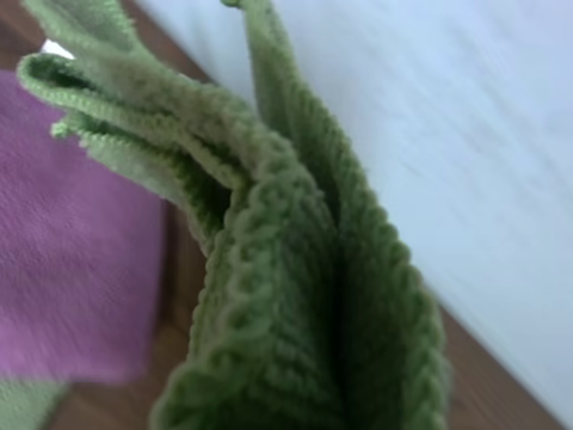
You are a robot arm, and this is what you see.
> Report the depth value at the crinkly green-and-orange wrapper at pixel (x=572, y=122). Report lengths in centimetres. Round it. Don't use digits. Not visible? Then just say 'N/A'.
N/A
> Between the surface at (x=515, y=323) and the surface at (x=353, y=43), which is further from where the shot was taken?
the surface at (x=515, y=323)
